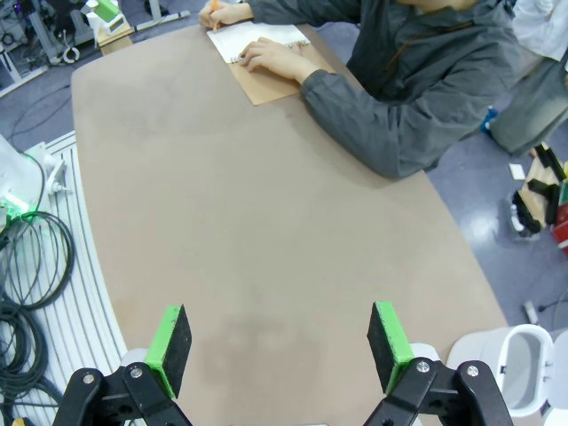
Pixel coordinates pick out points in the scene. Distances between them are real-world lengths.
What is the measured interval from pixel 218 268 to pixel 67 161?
0.524 metres

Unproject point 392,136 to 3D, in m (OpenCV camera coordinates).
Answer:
(0.179, -0.138, 0.502)

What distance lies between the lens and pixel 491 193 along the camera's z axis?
66.30 inches

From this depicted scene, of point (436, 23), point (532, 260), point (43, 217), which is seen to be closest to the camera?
point (436, 23)

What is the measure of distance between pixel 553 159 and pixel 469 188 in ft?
3.115

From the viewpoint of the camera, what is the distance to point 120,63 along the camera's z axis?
24.26 inches

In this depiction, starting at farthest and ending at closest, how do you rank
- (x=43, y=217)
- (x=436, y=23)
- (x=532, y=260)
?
1. (x=532, y=260)
2. (x=43, y=217)
3. (x=436, y=23)

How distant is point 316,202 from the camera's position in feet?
1.742

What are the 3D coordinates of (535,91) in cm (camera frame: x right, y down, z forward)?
(147.2, -74.9, 136.9)

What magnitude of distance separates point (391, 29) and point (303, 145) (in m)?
0.318

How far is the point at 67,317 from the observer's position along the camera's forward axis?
0.539 meters

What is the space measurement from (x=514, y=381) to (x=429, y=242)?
29.2cm

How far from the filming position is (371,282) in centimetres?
48.9

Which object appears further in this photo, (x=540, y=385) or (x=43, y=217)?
(x=43, y=217)

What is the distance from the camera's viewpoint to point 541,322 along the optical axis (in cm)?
141.1

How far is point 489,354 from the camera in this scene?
0.350 m

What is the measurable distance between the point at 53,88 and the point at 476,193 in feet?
8.955

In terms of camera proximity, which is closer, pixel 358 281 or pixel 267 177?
pixel 358 281

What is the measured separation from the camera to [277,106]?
60.1 cm

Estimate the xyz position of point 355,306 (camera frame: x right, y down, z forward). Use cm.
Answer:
(10.8, 13.2, 47.2)

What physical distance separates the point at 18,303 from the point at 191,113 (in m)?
0.562

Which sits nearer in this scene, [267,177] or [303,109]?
[267,177]

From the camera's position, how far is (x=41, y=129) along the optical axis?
1.478 m
